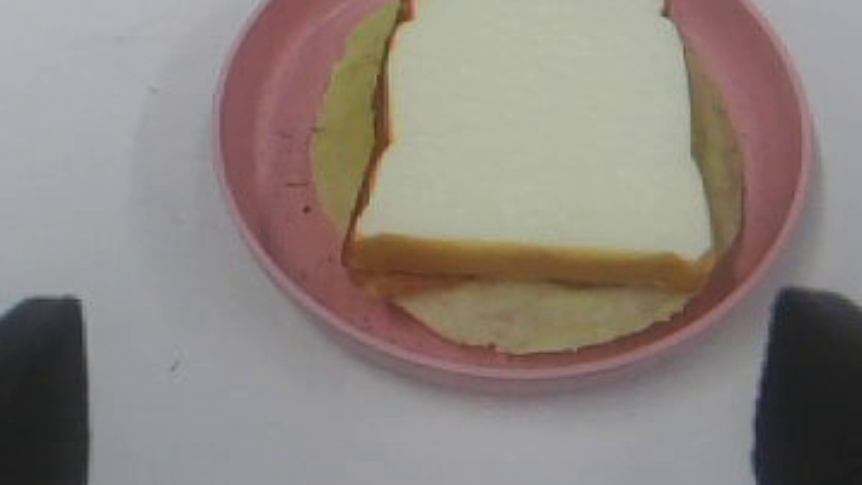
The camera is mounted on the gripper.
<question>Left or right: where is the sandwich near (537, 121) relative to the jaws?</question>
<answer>Right.</answer>
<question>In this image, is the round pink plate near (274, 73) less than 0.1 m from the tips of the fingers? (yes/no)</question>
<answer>No.</answer>
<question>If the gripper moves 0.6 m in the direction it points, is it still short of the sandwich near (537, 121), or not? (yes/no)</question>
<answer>No.</answer>
